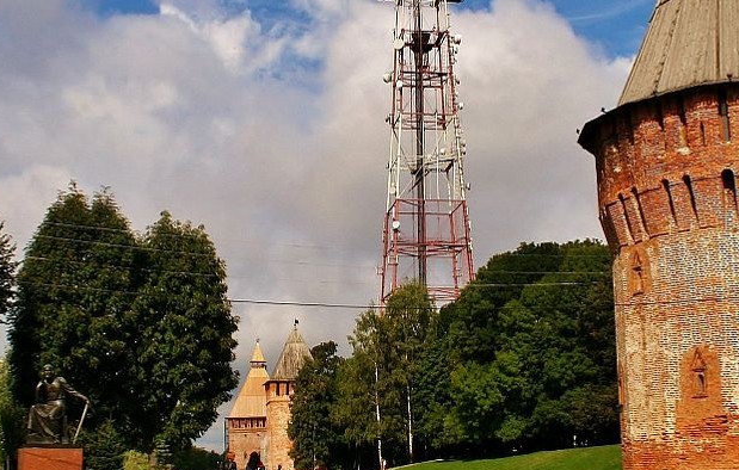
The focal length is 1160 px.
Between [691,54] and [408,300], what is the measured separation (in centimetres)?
3678

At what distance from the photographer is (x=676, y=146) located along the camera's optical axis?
32461 mm

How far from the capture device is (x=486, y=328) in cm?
5931

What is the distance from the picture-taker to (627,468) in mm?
33496

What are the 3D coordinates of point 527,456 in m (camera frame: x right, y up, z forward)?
(6.78, -9.49, 50.69)

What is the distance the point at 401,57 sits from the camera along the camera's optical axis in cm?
6641

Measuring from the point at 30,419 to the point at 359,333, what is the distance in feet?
128

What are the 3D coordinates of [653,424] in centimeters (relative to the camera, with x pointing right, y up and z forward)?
(782, -519, 3237)

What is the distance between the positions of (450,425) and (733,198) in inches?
1222

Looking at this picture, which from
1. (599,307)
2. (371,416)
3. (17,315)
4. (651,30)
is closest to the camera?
(651,30)

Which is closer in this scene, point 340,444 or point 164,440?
point 164,440

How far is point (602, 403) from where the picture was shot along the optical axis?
5274cm

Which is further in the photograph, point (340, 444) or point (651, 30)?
point (340, 444)

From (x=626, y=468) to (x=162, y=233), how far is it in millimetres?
23832

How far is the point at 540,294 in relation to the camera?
190 feet

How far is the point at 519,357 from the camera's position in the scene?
5672cm

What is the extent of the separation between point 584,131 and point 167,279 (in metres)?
19.6

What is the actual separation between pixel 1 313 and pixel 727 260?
80.5 feet

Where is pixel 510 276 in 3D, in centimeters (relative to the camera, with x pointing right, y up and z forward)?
(744, -216, 6164)

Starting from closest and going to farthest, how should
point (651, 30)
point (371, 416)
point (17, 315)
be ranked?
point (651, 30) < point (17, 315) < point (371, 416)

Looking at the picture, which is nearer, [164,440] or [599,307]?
[164,440]

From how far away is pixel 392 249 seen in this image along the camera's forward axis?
6694 cm

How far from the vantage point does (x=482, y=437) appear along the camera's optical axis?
191 ft
